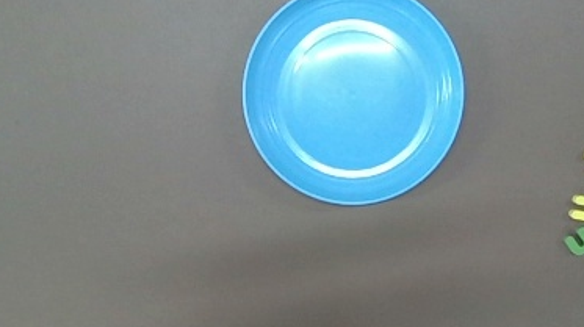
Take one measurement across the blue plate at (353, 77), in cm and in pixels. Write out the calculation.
Physical span ≈ 19.6 cm
Opposite edges: (243, 93), (462, 93)
Span in the image = 462 − 243 = 219 px
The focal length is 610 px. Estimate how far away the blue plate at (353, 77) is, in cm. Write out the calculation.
Depth = focal length × physical span / span in the image = 610 × 19.6 / 219 = 54.6 cm
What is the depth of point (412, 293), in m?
0.596
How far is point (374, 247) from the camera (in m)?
0.589
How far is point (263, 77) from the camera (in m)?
0.548
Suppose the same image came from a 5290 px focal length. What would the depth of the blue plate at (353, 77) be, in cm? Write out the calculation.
Depth = focal length × physical span / span in the image = 5290 × 19.6 / 219 = 473.4 cm
